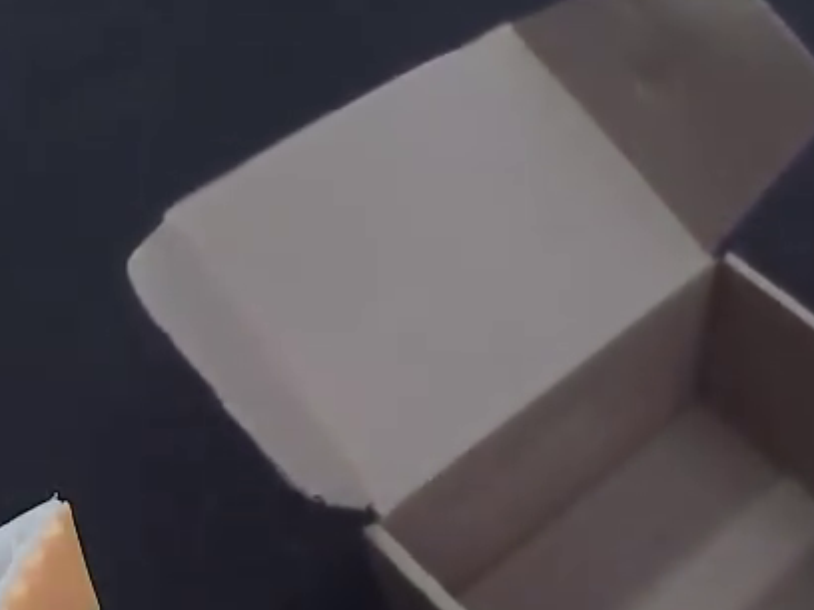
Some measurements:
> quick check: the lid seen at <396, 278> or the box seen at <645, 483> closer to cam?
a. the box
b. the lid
b
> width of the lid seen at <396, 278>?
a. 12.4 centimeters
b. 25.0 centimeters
a
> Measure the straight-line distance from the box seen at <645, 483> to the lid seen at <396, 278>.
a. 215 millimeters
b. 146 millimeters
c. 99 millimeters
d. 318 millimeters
b
